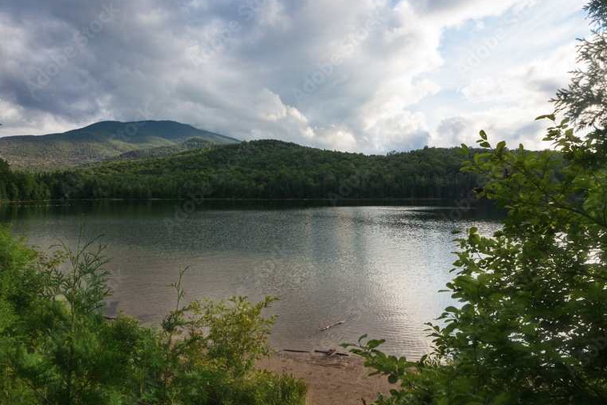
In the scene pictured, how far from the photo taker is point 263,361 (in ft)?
38.5

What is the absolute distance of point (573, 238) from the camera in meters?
2.56

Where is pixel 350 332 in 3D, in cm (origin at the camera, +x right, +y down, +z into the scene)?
(201, 571, 1545)

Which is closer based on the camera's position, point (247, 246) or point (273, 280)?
point (273, 280)

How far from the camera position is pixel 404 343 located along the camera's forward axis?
14694mm

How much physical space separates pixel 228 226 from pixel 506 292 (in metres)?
47.7

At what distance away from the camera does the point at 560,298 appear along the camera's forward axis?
2547mm

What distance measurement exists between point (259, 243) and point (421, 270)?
53.6 ft

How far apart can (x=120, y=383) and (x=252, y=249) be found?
1206 inches

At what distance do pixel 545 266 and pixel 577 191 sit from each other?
2.24 feet

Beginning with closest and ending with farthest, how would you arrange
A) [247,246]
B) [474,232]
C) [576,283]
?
[576,283], [474,232], [247,246]

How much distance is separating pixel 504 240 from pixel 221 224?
164 feet

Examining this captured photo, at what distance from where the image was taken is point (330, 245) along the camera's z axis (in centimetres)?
3671

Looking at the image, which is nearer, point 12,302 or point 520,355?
point 520,355

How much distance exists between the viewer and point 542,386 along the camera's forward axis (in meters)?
2.50

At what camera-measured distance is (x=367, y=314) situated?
58.0ft

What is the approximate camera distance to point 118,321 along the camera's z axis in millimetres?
4437

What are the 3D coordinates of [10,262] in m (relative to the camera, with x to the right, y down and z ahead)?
(-7.53, 1.52, 8.30)

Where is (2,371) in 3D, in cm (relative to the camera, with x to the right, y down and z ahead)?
(-284, 159, 310)

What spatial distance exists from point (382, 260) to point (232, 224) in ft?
91.3

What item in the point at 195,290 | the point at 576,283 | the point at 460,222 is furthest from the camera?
the point at 460,222

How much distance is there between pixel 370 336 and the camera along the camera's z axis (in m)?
14.9

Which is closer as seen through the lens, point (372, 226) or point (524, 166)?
point (524, 166)
